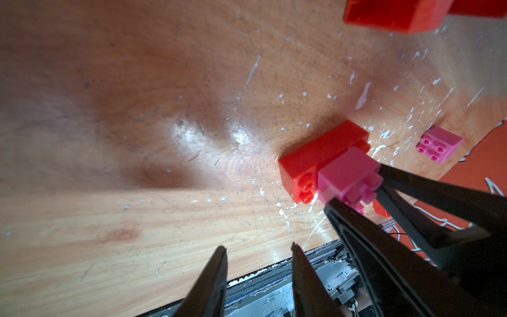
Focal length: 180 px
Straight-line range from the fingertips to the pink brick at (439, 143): 26.3 centimeters.
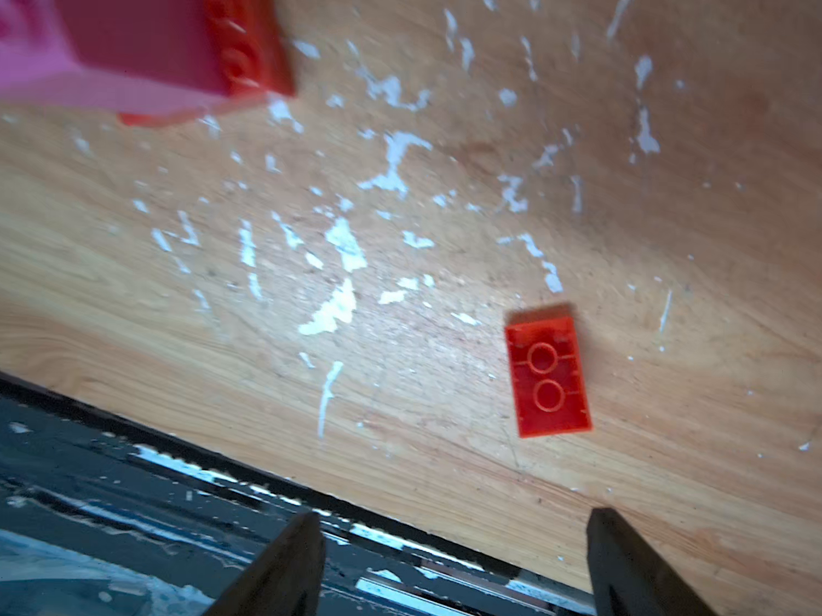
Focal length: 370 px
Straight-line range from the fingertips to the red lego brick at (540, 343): 9.6 centimeters.
